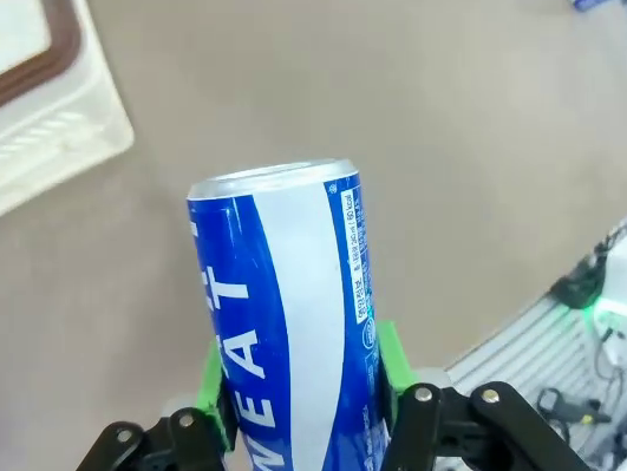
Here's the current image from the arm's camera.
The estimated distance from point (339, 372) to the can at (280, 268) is 0.033 meters.
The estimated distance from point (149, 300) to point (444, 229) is 0.317 meters.
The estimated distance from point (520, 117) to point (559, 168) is 0.105 meters.
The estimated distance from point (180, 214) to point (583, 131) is 0.621 meters.
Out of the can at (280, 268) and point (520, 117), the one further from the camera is point (520, 117).
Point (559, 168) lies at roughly 0.558 meters from the camera.
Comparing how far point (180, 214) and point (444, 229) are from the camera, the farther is point (444, 229).
